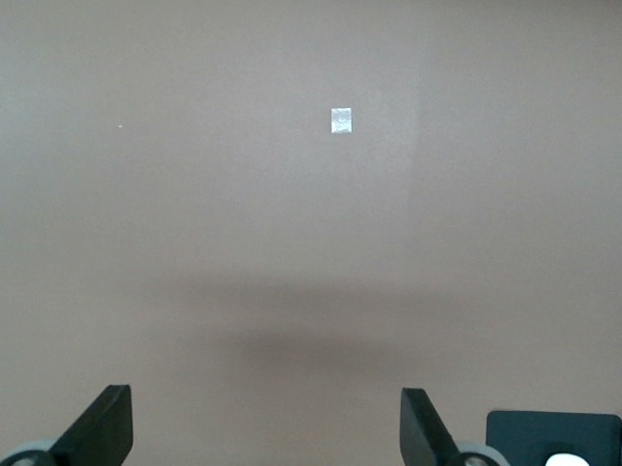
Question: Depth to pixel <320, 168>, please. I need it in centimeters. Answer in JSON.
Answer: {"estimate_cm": 56.3}

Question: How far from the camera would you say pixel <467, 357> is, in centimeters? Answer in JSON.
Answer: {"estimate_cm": 57.8}

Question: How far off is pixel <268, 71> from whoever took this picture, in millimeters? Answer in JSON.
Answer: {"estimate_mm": 554}

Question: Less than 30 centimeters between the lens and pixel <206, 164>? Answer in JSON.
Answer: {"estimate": false}

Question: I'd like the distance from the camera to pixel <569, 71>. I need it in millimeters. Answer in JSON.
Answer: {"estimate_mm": 539}

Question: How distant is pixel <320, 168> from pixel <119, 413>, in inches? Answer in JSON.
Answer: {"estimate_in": 17.8}

